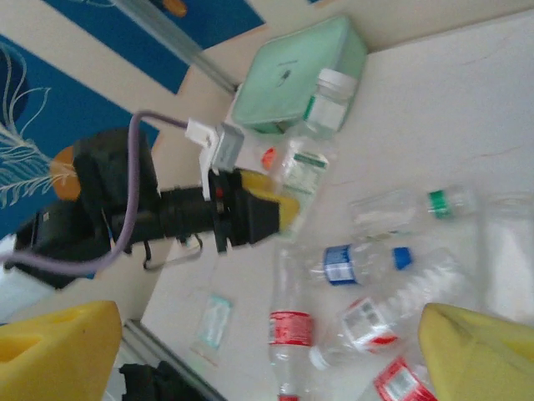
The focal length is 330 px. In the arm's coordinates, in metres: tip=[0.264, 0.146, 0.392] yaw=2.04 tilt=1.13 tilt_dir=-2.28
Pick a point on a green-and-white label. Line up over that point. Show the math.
Green-and-white label: at (309, 167)
Spot straight below the gripper: (493, 372)
Error right in the image ≈ -0.097 m
Error up in the image ≈ 0.205 m
Image right, in the arm's axes = (cos(yaw), sin(yaw)) = (cos(2.04), sin(2.04)) = (-0.452, 0.892)
Image up, in the arm's axes = (-sin(yaw), cos(yaw)) = (-0.892, -0.452)
Move = error right × image right + error up × image up = -0.097 × (-0.452, 0.892) + 0.205 × (-0.892, -0.452) = (-0.139, -0.179) m
Goal = tip + move = (0.264, 0.146) + (-0.139, -0.179) = (0.125, -0.033) m
Distance to move = √((-0.139)² + (-0.179)²) = 0.227 m
Lined up already (within 0.02 m)? 0.227 ≥ 0.02, so no
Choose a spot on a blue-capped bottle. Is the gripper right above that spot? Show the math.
Blue-capped bottle: at (360, 262)
Spot straight below the gripper: (493, 372)
Error right in the image ≈ -0.110 m
Error up in the image ≈ 0.133 m
Image right, in the arm's axes = (cos(yaw), sin(yaw)) = (cos(2.04), sin(2.04)) = (-0.452, 0.892)
Image up, in the arm's axes = (-sin(yaw), cos(yaw)) = (-0.892, -0.452)
Move = error right × image right + error up × image up = -0.110 × (-0.452, 0.892) + 0.133 × (-0.892, -0.452) = (-0.069, -0.158) m
Goal = tip + move = (0.264, 0.146) + (-0.069, -0.158) = (0.195, -0.012) m
Distance to move = √((-0.069)² + (-0.158)²) = 0.172 m
Lined up (within 0.02 m)? 0.172 ≥ 0.02, so no
